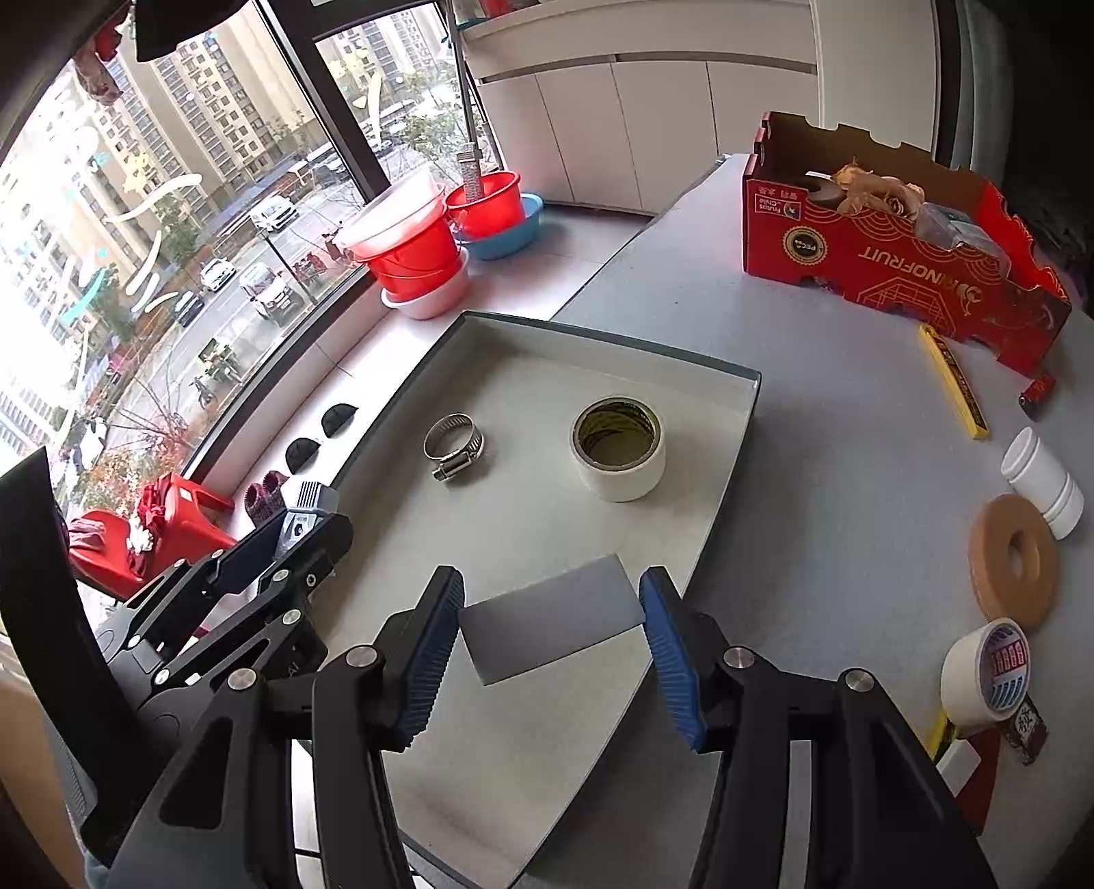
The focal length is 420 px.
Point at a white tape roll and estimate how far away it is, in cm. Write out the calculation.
Location: (617, 440)
Opposite edges: (605, 398), (636, 498)
Span in pixels = sqrt((636 - 605)^2 + (498 - 398)^2) = 105 px
True span ≈ 5.2 cm
Depth = focal length * true span / span in pixels = 420 * 5.2 / 105 = 20.8 cm
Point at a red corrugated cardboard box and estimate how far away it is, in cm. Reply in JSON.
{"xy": [868, 257], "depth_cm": 20.6}
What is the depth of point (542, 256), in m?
1.29
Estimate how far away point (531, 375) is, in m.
0.28
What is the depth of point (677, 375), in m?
0.23
